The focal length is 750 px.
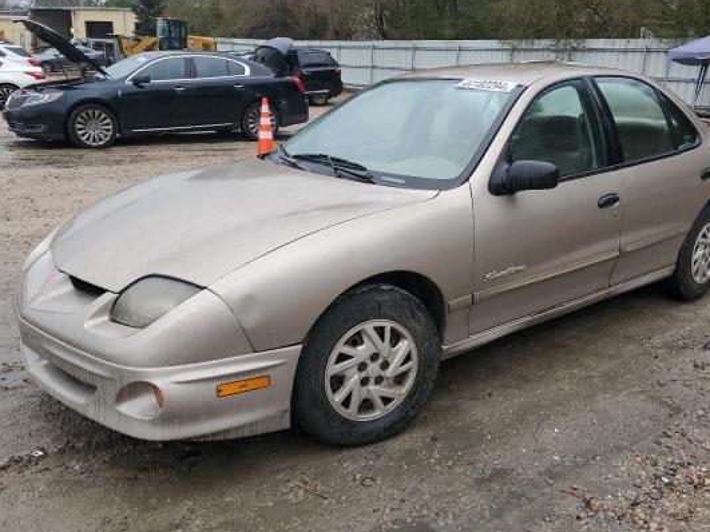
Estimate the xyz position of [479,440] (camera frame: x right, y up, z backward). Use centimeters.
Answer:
(56, -78, -333)

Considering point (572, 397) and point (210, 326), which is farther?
point (572, 397)

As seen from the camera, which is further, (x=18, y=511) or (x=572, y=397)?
(x=572, y=397)

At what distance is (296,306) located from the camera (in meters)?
2.87

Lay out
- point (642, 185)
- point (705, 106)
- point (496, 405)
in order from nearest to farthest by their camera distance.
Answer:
point (496, 405)
point (642, 185)
point (705, 106)

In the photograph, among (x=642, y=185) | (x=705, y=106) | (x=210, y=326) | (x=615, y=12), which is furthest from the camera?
(x=615, y=12)

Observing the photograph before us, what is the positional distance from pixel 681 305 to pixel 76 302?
3.94 metres

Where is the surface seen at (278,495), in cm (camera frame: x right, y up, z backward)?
(-30, -89, -291)

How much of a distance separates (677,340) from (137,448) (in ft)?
10.4

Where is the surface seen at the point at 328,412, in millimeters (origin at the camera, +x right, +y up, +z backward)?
(-110, -602, -3075)

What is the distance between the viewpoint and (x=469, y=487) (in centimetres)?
296

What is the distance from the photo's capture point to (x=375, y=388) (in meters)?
3.19

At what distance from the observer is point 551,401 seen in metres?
3.70

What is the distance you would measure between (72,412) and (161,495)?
2.79ft

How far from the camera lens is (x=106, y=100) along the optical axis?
40.0 feet

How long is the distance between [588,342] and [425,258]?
5.51 feet

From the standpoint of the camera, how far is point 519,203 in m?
3.62

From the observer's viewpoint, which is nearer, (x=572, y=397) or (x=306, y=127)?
(x=572, y=397)

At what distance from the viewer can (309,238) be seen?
3.02 meters

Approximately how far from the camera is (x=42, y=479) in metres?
2.99

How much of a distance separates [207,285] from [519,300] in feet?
5.53

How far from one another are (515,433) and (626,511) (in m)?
0.68

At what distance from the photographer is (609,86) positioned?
173 inches
